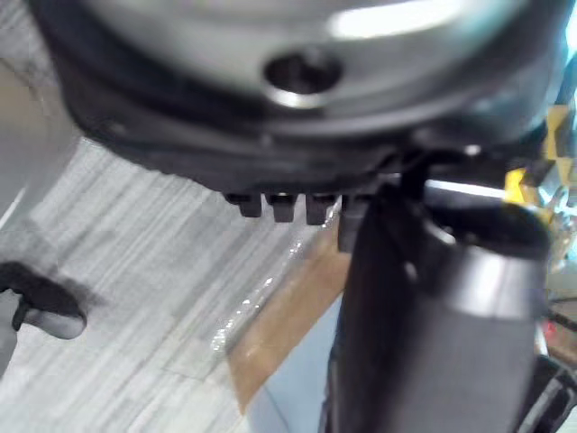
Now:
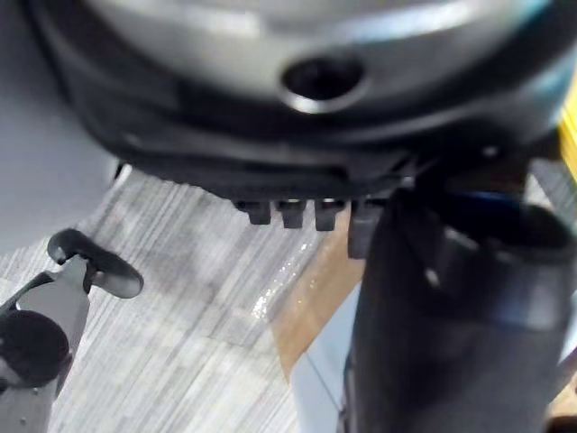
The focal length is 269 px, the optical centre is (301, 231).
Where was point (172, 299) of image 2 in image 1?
[131, 328]
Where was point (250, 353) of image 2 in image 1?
[202, 386]
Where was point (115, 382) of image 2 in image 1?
[55, 416]
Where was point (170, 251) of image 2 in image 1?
[139, 279]
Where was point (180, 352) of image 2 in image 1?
[130, 384]
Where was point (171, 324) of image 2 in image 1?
[125, 355]
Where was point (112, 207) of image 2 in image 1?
[87, 234]
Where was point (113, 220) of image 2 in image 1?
[85, 247]
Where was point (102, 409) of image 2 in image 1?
out of view
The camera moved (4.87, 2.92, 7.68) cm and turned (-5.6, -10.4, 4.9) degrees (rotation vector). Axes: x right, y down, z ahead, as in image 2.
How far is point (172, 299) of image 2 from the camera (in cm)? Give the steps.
In image 1: (131, 328)
Lens distortion: small
With the camera's turn undone = (131, 328) rotated by (5.6, 10.4, -4.9) degrees = (203, 303)
Parallax in x = 203 - 172 = 31 px
Pixels from centre = 203 - 301 = -98 px
Depth = (focal length * move right - pixels from centre * move ahead) / parallax = (269 * 4.87 - (-98) * 7.68) / 31 = (1310.03 - (-752.64)) / 31 = 2062.67 / 31 = 66.5 cm
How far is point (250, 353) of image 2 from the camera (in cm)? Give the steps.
In image 1: (202, 386)
Lens distortion: small
With the camera's turn undone = (202, 386) rotated by (5.6, 10.4, -4.9) degrees = (269, 352)
Parallax in x = 269 - 250 = 19 px
Pixels from centre = 269 - 301 = -32 px
Depth = (focal length * move right - pixels from centre * move ahead) / parallax = (269 * 4.87 - (-32) * 7.68) / 19 = (1310.03 - (-245.76)) / 19 = 1555.79 / 19 = 81.9 cm
